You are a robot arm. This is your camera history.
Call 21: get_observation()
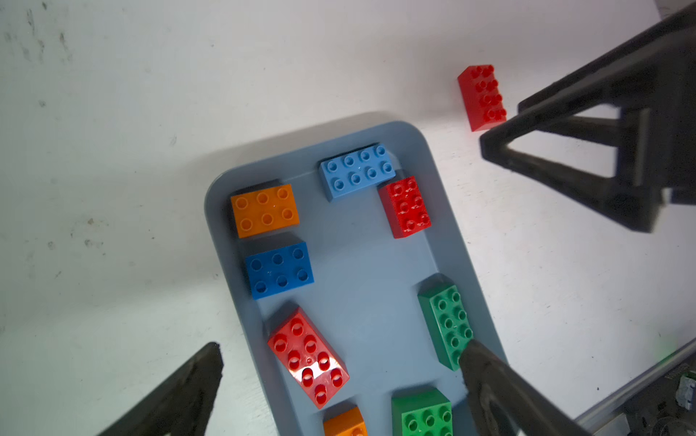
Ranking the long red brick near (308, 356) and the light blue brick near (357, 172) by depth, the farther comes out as the light blue brick.
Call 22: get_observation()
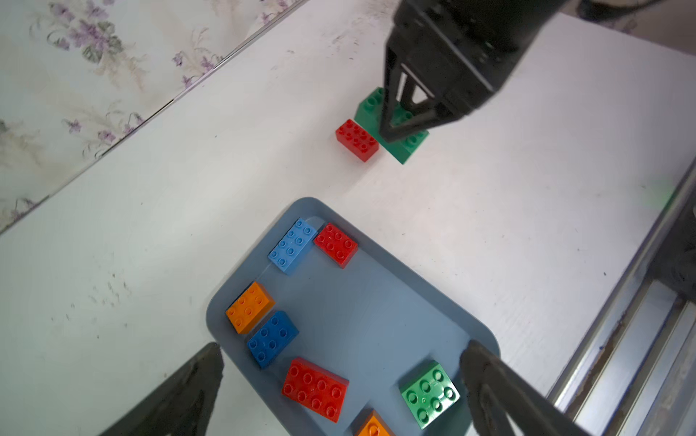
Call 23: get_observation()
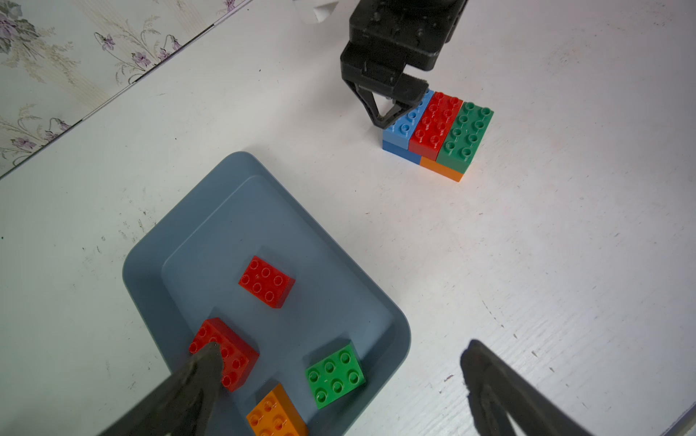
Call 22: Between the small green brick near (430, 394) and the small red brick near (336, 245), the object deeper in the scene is the small red brick.
